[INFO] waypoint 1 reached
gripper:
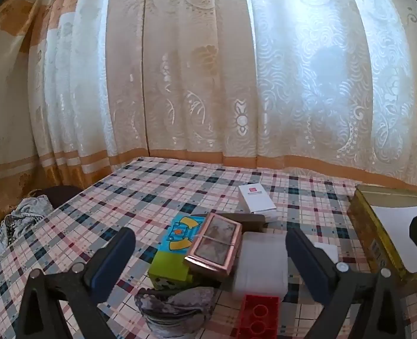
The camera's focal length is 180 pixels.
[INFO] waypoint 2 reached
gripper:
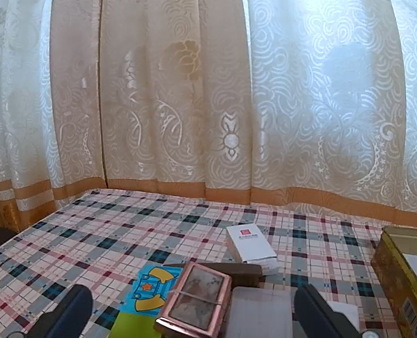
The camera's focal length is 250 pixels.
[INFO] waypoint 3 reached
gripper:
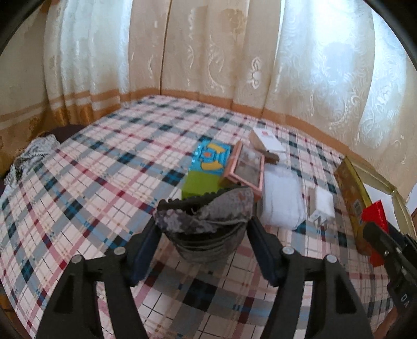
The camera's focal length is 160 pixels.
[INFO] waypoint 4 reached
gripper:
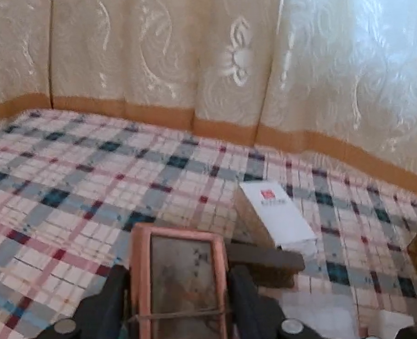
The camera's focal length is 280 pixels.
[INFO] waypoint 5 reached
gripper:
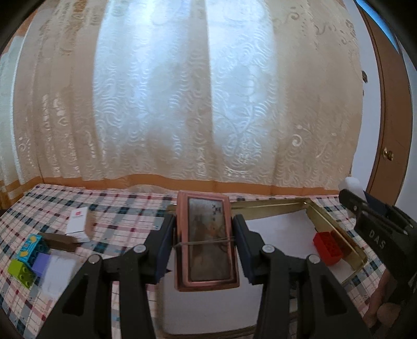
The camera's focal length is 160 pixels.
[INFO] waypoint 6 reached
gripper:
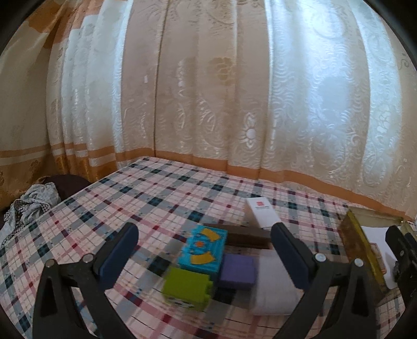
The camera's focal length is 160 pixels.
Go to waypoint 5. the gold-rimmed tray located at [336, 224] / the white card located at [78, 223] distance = 46 cm
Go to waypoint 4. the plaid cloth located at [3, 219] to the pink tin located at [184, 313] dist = 19 cm
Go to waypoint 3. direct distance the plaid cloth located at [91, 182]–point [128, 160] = 6 cm
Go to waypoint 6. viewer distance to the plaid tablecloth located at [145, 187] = 33 cm
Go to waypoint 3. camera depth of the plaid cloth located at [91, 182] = 17 cm
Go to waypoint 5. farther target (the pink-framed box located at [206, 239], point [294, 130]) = Point [294, 130]
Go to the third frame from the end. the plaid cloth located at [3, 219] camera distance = 19 cm
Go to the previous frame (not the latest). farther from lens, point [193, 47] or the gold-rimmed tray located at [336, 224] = Point [193, 47]
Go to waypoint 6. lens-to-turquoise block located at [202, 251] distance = 16 cm
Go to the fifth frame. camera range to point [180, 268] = 9 cm
